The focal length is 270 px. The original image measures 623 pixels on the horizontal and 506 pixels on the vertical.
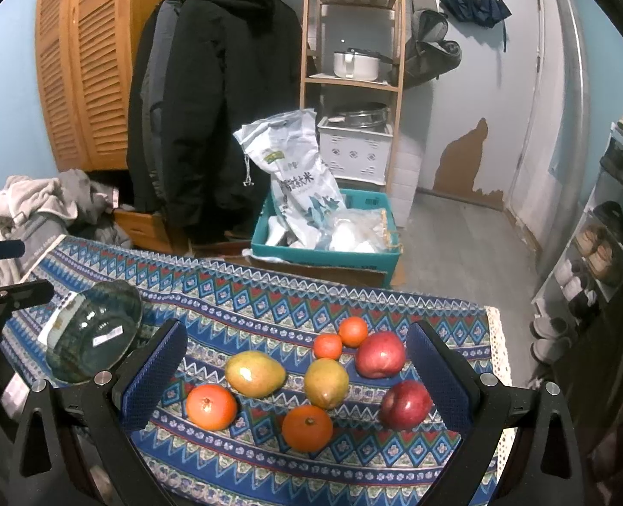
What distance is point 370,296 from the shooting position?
0.459m

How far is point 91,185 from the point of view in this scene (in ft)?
2.603

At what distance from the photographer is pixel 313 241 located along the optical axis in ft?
2.150

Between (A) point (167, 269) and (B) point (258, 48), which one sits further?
(B) point (258, 48)

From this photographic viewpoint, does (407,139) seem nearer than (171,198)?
No

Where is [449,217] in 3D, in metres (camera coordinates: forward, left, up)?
(1.397, -0.806, 0.204)

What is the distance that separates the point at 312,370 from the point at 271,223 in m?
0.468

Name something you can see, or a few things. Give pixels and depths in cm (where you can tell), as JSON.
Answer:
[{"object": "shoe rack", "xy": [610, 228]}, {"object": "wooden shelf", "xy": [352, 81], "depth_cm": 64.9}, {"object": "teal crate", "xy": [330, 245], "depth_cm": 63.3}]

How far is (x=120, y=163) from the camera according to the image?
769 millimetres

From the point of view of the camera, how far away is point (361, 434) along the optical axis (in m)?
0.300

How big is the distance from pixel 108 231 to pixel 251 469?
1100 millimetres

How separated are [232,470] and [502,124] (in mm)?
1883

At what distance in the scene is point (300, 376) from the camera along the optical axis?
0.371 meters

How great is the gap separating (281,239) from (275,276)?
0.207 metres

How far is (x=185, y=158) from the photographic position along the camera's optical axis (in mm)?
599

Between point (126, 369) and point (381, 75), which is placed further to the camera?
point (381, 75)

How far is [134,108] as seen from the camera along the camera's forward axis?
1.869 feet

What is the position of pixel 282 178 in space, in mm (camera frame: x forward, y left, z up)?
(606, 67, 175)
